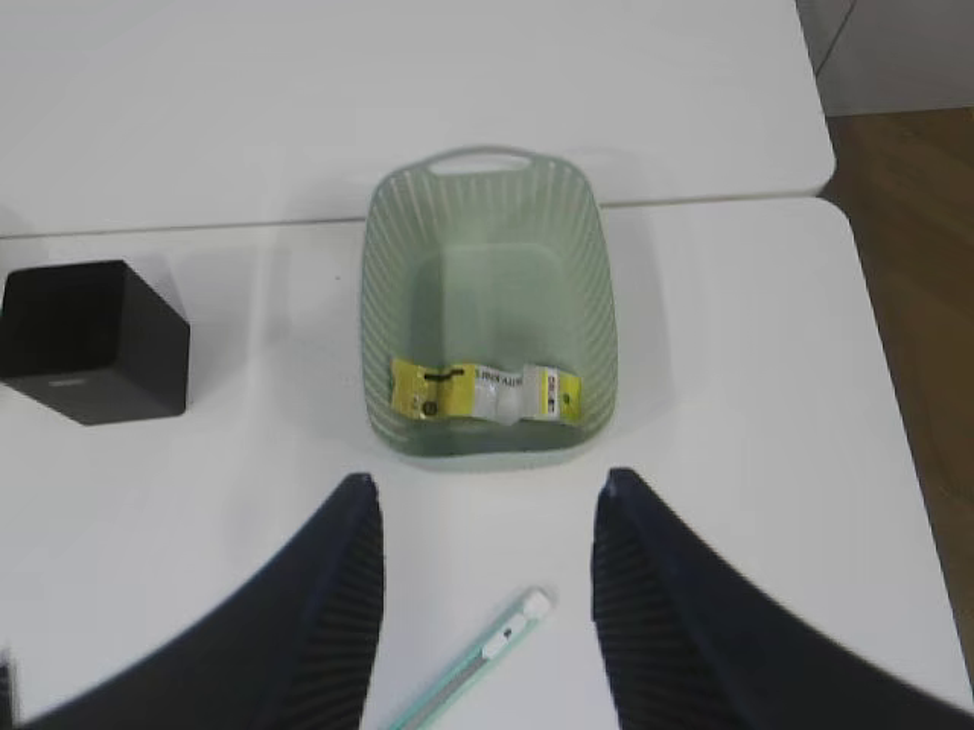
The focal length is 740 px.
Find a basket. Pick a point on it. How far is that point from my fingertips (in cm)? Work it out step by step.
Where the fingertips would meet: pixel (482, 493), depth ≈ 12.1 cm
Basket: pixel (484, 262), depth ≈ 56.7 cm
Ahead = object depth - fingertip depth = 56.7 - 12.1 = 44.6 cm
Right of the fingertips ≈ -0.3 cm
Down from the fingertips ≈ -8.2 cm
Distance = √(ahead² + right² + down²) = √(44.6² + (-0.3)² + (-8.2)²) = 45.3 cm
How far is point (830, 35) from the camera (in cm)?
124.6
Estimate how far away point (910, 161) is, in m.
1.400
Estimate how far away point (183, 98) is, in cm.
64.5
